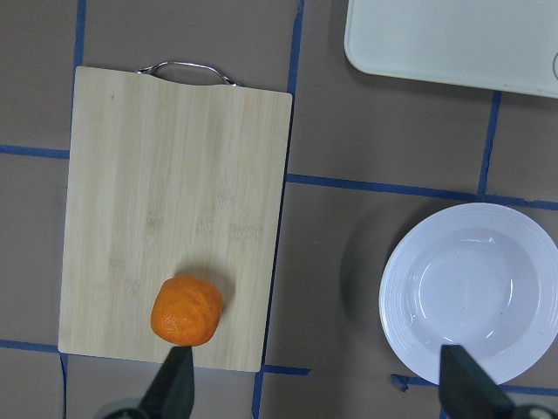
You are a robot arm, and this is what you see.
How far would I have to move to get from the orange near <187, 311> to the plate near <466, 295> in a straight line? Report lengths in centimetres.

33.7 cm

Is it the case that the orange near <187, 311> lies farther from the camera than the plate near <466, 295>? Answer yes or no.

no

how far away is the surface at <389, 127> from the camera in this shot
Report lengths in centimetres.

47.6 cm

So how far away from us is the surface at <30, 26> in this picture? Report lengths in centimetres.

45.0 cm

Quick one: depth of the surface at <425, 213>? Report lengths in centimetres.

49.1 cm

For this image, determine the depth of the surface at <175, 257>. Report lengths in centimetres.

47.4 cm

